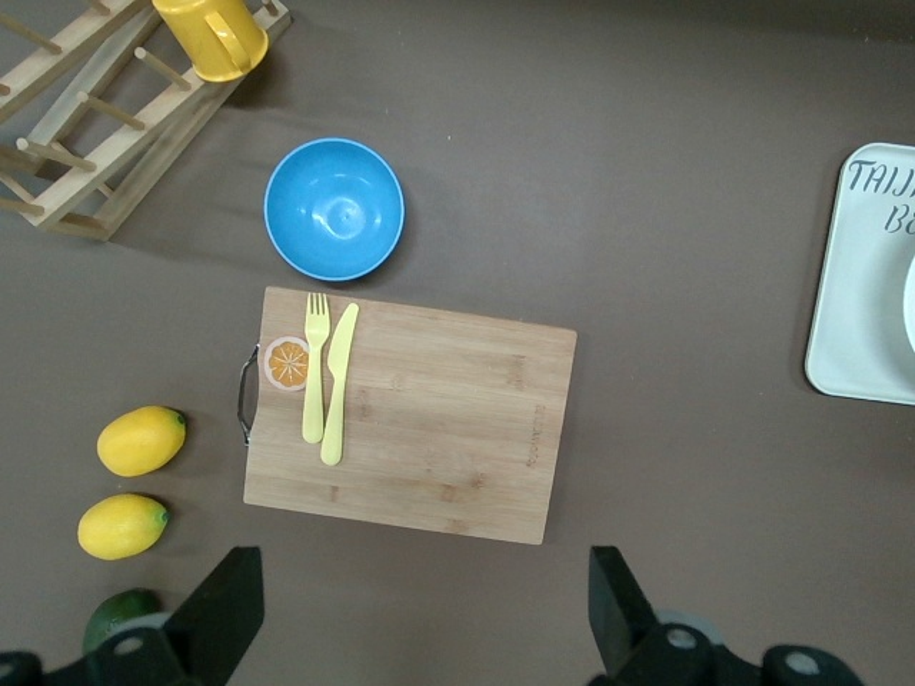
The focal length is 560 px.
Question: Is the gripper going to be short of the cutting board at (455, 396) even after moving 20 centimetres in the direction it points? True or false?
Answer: True.

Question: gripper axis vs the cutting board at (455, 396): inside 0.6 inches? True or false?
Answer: False.

